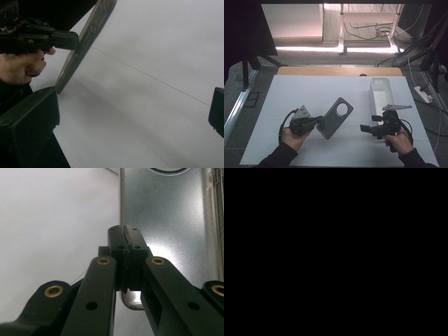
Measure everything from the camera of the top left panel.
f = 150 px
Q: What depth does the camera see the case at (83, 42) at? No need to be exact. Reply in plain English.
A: I'd say 23cm.
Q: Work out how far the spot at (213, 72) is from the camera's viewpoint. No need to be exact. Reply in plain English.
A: Around 21cm.
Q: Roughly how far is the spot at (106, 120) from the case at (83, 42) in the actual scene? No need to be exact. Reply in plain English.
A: My estimate is 13cm.
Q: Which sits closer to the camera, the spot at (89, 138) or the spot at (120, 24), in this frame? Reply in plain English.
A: The spot at (89, 138) is closest.
